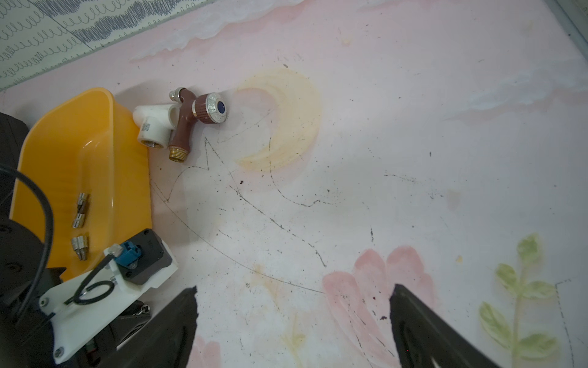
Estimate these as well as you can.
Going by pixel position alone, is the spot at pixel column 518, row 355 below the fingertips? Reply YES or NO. YES.
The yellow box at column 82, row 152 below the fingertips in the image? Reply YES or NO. NO.
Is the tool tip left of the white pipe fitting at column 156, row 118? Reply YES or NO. NO.
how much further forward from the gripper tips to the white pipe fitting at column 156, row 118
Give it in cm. ~23.4 centimeters.
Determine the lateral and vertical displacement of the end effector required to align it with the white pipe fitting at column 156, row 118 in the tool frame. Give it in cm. Left 19.5 centimeters, up 3.0 centimeters.
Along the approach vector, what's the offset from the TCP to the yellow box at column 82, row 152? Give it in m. ~0.268 meters.
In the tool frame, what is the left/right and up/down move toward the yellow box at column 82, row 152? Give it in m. Left 0.359 meters, down 0.031 meters.
